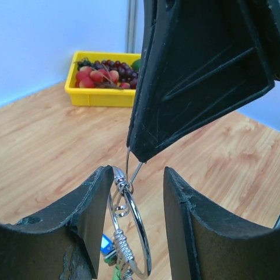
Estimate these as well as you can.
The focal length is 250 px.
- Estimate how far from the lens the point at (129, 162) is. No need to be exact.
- 58 centimeters, roughly.
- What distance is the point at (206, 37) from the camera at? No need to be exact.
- The camera is 12 centimeters from the point at (206, 37).
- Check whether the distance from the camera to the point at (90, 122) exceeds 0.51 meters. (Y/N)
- Y
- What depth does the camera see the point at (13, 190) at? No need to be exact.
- About 50 centimeters from the camera.
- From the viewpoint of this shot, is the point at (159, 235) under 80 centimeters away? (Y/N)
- Y
